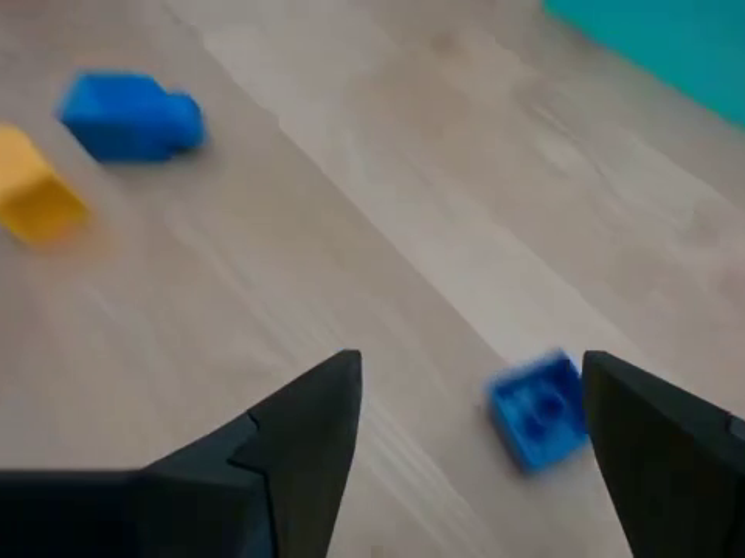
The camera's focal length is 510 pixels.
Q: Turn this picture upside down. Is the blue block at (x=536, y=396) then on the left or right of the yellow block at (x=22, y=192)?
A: Left.
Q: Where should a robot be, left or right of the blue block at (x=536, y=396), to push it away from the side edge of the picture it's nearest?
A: Right.
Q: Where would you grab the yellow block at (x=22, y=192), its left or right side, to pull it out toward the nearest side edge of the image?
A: Left.
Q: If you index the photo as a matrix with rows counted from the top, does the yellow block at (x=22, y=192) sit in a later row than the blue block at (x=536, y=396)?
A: No.
